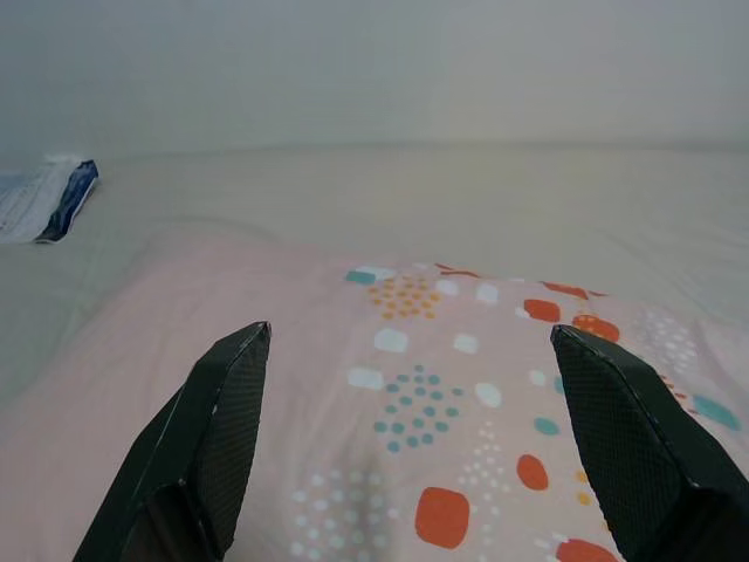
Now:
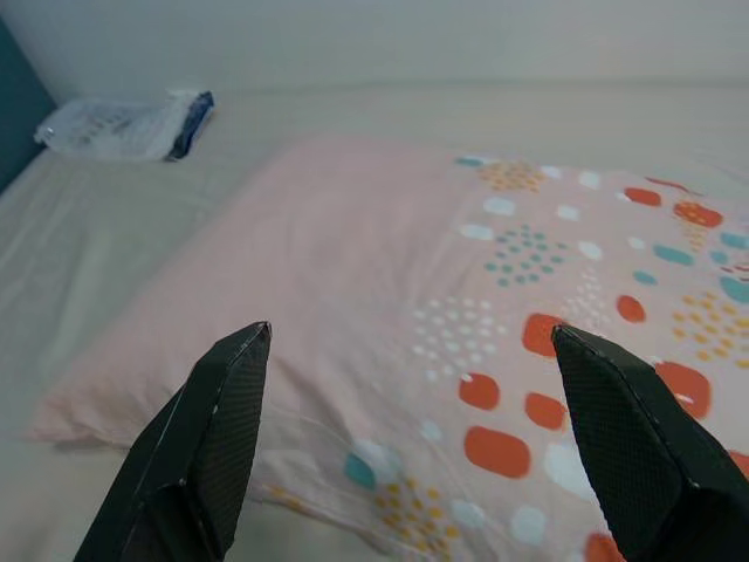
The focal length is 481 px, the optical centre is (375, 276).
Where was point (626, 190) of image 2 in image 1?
[526, 303]
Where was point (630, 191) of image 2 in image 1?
[529, 304]
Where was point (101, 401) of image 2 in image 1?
out of view
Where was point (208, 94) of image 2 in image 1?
[91, 162]
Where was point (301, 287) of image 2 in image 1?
hidden
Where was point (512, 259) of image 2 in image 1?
[403, 414]
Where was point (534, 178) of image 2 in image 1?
[429, 299]
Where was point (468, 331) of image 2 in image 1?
[355, 519]
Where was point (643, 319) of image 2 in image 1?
[545, 484]
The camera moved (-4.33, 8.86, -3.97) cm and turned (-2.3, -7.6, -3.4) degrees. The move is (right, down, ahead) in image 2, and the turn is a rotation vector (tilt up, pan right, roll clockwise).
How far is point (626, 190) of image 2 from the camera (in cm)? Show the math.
Same point in image 1: (526, 303)
Lens distortion: small
With the camera's turn undone = (526, 303) rotated by (2.3, 7.6, 3.4) degrees = (598, 296)
Disparity in y = 296 - 190 = 106 px
Pixels from centre = 296 - 276 = 20 px
Depth = (focal length × move down - pixels from centre × move ahead) / disparity = (481 × 8.86 - 20 × (-3.97)) / 106 = (4261.66 - (-79.4)) / 106 = 4341.06 / 106 = 41.0 cm
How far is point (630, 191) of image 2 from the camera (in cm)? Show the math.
Same point in image 1: (529, 304)
Lens distortion: small
With the camera's turn undone = (529, 304) rotated by (2.3, 7.6, 3.4) degrees = (601, 297)
Disparity in y = 297 - 191 = 106 px
Pixels from centre = 297 - 276 = 21 px
Depth = (focal length × move down - pixels from centre × move ahead) / disparity = (481 × 8.86 - 21 × (-3.97)) / 106 = (4261.66 - (-83.37)) / 106 = 4345.03 / 106 = 41.0 cm
